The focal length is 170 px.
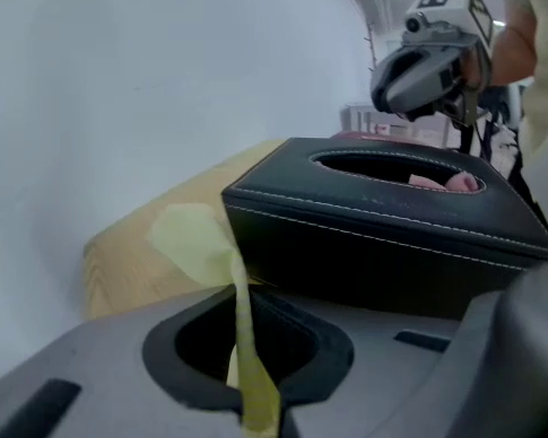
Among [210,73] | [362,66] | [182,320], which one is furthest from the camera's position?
[362,66]

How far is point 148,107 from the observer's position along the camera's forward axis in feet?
0.789

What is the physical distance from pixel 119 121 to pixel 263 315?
38.2 centimetres

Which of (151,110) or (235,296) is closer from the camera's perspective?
(235,296)

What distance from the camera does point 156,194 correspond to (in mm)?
314

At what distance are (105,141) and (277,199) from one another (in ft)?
1.140

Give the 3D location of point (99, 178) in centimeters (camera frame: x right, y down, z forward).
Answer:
(-31.6, -6.8, 20.9)

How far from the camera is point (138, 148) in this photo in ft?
0.830

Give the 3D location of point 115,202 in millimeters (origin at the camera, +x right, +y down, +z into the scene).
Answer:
(-306, -26, 245)

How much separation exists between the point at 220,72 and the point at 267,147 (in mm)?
250

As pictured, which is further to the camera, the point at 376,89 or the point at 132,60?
the point at 132,60

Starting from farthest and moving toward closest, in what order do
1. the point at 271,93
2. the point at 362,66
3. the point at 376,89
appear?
the point at 362,66 → the point at 271,93 → the point at 376,89

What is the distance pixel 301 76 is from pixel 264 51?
26.2cm

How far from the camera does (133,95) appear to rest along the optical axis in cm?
20.8

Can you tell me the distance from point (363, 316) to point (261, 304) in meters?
0.051

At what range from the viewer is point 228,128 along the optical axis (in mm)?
418

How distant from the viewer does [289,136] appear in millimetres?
667

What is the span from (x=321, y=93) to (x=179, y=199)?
0.963 m

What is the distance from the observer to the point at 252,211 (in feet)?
0.301

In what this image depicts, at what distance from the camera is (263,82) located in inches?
18.41

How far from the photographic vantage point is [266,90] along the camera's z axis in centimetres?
48.7

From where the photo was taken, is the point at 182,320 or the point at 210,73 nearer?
the point at 182,320

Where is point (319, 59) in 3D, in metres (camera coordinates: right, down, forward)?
(0.293, -0.865, 0.719)
